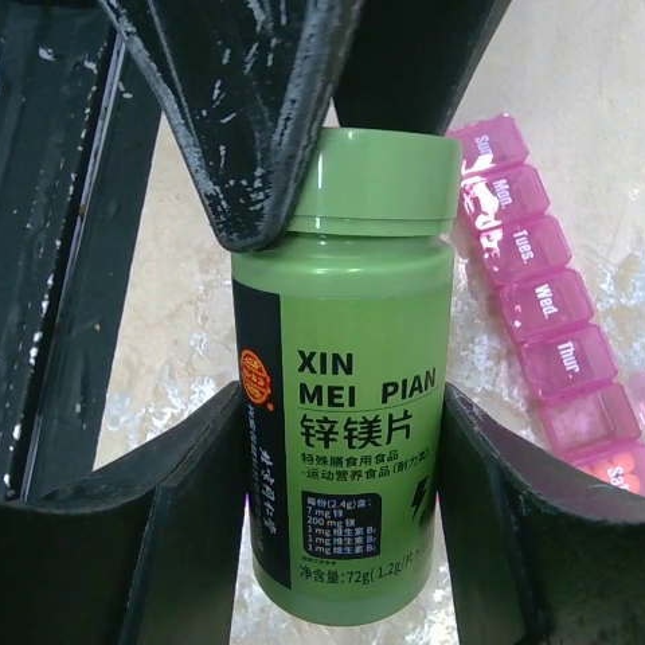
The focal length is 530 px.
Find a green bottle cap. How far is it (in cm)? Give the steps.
Location: (375, 182)
Edge pixels: (372, 235), (378, 131)
Span in pixels = sqrt((378 - 372)^2 + (235 - 131)^2) = 104 px
True span ≈ 1.7 cm
Depth = focal length * true span / span in pixels = 530 * 1.7 / 104 = 8.7 cm
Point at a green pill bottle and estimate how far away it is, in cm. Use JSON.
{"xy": [343, 308], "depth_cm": 9.7}
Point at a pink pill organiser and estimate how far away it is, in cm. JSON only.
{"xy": [590, 423], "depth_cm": 25.3}
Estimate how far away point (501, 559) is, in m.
0.083
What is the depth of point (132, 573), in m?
0.064
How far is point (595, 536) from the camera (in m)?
0.052
